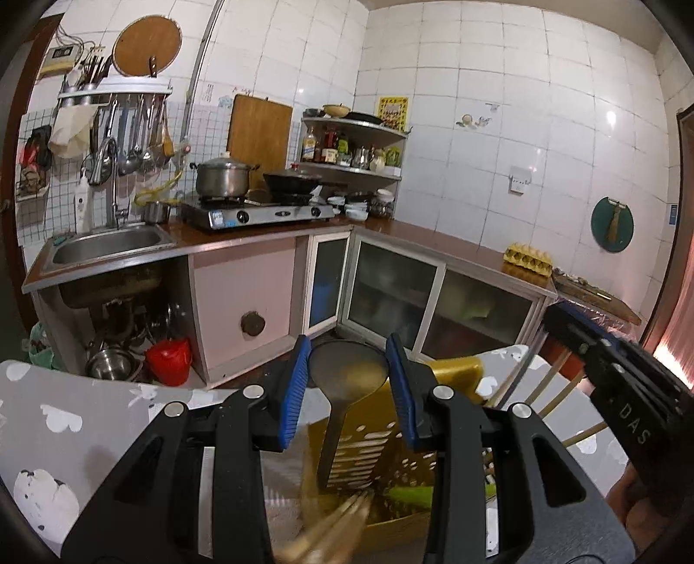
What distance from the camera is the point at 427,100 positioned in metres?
1.552

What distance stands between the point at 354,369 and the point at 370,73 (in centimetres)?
236.9

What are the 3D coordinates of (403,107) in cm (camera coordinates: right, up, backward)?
(41.8, 124.9, -167.3)

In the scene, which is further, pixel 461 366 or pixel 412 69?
pixel 412 69

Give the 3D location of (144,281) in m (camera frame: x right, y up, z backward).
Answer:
(-0.698, -0.018, -0.730)

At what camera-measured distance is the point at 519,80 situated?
3.667 ft

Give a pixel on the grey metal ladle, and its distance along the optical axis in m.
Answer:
[347,368], 0.113 m

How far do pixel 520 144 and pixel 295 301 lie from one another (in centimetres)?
165.9

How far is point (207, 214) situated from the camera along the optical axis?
2.834ft

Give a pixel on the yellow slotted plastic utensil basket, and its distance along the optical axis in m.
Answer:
(455, 373), 0.166 m

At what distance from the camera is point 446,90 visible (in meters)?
1.448

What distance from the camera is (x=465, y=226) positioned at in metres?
1.631

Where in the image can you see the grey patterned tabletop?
(86, 416)

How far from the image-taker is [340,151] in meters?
1.741

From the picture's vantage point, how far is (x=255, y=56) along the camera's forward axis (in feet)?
3.652

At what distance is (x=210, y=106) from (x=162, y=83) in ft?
1.082

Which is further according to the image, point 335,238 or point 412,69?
point 412,69

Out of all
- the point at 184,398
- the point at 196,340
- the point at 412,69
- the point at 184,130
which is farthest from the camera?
the point at 412,69

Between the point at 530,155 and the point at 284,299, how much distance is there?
1689 millimetres

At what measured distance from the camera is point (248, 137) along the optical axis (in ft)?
4.331
